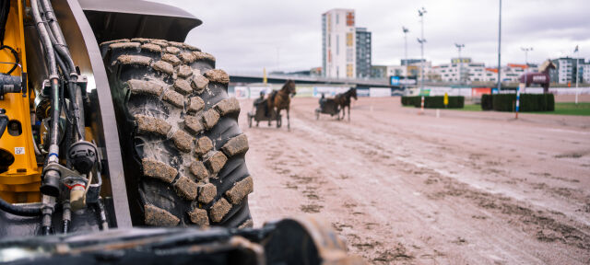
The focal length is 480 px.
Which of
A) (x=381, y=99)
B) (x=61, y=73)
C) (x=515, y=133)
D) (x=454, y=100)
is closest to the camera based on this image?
(x=61, y=73)

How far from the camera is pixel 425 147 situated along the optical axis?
11430 millimetres

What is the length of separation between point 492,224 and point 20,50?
171 inches

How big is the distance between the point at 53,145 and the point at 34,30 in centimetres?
112

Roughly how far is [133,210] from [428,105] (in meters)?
38.3

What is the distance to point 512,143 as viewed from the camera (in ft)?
39.8

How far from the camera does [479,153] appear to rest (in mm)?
10336

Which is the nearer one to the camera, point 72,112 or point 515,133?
point 72,112

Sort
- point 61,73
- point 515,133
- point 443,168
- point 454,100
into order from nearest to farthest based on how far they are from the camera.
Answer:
point 61,73, point 443,168, point 515,133, point 454,100

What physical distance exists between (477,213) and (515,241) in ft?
3.33

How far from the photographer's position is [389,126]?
18516 mm

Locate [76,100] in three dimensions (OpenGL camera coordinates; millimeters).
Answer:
(-938, 137, -2080)

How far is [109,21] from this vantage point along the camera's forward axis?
2926 mm

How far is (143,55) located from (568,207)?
16.7 ft

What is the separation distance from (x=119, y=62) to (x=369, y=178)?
5.55m

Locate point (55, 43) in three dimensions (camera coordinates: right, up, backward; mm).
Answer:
(-1098, 408, -2221)

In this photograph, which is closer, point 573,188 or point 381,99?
point 573,188

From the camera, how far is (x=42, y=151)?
95.0 inches

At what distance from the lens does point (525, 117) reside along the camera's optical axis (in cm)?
2270

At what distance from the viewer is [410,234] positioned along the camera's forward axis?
176 inches

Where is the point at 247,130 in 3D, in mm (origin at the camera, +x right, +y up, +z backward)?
(-1754, 85, -17875)

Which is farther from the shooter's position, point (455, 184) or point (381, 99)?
point (381, 99)

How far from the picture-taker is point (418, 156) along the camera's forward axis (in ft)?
32.2
